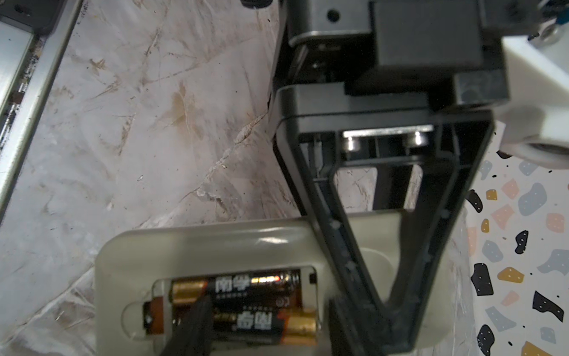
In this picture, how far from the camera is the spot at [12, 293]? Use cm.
19.3 cm

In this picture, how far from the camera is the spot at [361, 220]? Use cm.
11.3 cm

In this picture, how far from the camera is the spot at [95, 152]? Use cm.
22.8 cm

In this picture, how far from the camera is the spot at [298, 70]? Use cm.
8.6 cm

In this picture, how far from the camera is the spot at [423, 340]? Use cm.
11.5 cm

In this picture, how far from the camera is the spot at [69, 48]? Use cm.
22.3 cm

